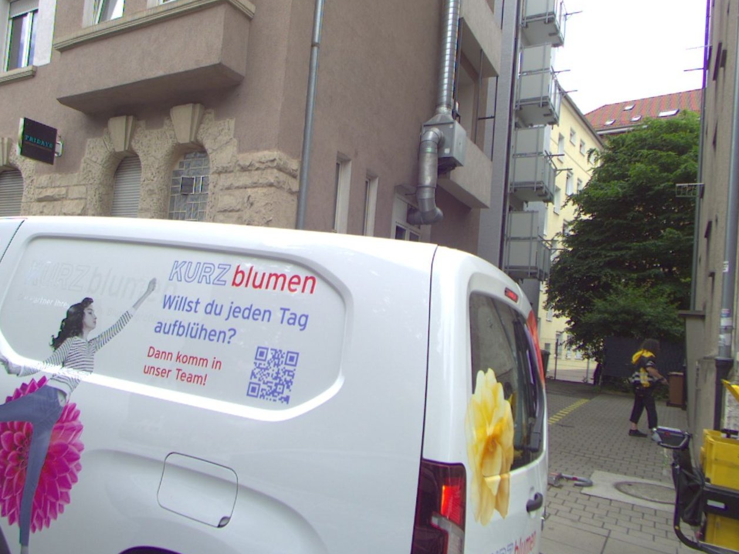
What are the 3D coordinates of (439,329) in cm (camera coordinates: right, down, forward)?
(16, 12, 139)

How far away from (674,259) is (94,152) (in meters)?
19.8

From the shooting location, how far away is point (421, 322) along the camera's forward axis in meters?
1.38

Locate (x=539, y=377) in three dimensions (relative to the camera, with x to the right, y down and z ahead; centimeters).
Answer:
(62, 36, 219)

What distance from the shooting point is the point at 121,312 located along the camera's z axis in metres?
2.04

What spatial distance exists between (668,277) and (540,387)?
25.0 m

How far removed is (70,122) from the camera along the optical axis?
9.81m

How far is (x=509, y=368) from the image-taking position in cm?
187

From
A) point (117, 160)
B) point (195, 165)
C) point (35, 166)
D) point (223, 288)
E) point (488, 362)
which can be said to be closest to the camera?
point (488, 362)

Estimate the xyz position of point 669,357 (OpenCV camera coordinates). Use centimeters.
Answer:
(904, 240, 1854)

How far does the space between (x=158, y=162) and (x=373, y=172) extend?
141 inches

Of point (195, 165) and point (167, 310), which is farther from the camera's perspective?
point (195, 165)

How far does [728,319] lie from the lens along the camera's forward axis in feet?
22.5

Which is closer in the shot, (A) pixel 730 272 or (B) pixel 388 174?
(A) pixel 730 272

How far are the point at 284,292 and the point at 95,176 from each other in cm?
880

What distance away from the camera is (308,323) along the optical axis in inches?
70.0

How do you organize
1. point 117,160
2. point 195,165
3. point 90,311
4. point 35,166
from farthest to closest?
point 35,166 → point 117,160 → point 195,165 → point 90,311

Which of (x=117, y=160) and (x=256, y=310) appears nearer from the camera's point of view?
(x=256, y=310)

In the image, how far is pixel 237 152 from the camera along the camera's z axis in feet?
25.9

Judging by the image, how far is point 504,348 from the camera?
77.6 inches

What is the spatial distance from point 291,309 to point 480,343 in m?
0.57

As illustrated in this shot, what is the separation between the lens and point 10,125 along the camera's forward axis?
10606mm

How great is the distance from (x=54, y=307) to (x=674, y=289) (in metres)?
21.5
